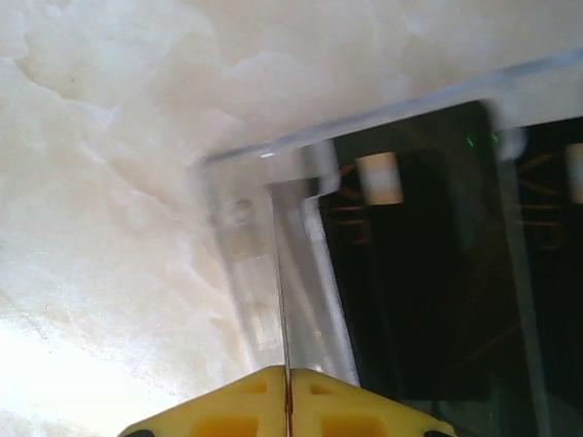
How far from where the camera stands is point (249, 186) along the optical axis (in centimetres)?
13.2

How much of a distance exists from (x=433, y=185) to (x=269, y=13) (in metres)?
0.073

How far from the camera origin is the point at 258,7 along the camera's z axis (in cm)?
12.6

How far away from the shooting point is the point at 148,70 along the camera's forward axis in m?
0.123

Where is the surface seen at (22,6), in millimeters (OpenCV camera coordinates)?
(-76, -60, 115)

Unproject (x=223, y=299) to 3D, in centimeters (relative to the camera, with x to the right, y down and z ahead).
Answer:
(-2.3, 2.7, 13.5)

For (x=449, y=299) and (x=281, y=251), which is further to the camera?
(x=281, y=251)

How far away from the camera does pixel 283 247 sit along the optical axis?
135 mm

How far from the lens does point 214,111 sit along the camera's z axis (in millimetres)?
127

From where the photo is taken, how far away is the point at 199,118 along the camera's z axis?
12.7cm

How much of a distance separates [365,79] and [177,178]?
68 millimetres

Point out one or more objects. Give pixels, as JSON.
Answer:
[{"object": "clear acrylic tiered rack", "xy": [252, 282]}]

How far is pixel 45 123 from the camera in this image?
4.71 inches

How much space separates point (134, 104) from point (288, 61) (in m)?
0.049

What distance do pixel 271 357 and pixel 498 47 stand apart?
0.431 ft

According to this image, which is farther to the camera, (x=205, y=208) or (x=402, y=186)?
(x=205, y=208)

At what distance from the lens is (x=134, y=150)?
125 millimetres
